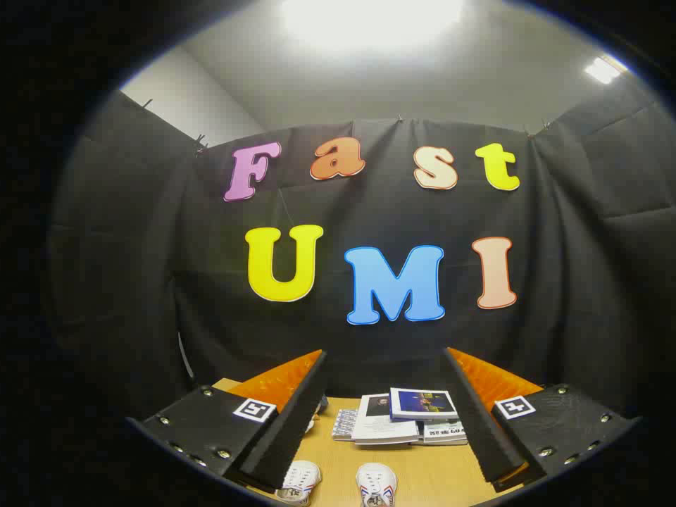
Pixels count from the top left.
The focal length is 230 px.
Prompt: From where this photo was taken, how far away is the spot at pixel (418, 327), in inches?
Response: About 29.9 in from the camera.

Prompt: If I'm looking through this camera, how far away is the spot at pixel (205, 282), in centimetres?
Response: I'd estimate 100.5 cm.

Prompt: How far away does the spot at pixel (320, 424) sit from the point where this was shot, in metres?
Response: Estimated at 0.537 m.

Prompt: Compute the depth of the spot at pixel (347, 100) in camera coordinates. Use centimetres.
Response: About 202.0 cm.

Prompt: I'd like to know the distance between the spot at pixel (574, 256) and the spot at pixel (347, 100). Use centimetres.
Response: Close to 260.4 cm.

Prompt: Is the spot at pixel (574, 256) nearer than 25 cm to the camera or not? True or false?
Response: false

